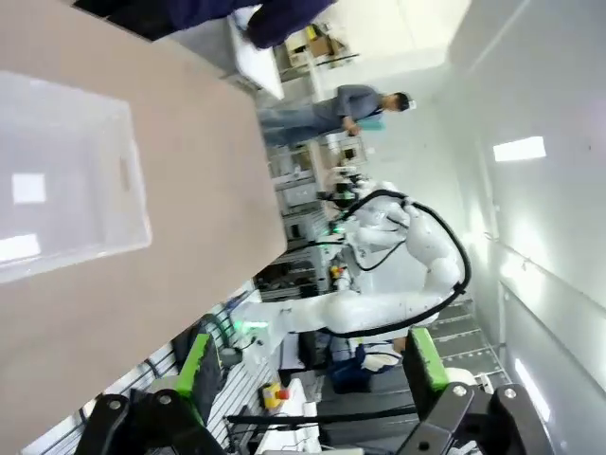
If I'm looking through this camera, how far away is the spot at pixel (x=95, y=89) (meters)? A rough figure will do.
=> Its depth is about 0.51 meters.
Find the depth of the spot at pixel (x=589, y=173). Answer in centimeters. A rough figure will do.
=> I'd say 173 centimeters.
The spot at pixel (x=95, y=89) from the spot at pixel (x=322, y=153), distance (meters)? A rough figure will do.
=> 2.53 meters
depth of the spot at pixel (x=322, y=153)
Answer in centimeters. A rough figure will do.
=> Looks like 293 centimeters.
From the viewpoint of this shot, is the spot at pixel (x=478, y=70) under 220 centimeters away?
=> No
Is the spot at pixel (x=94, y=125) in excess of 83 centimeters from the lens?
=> No
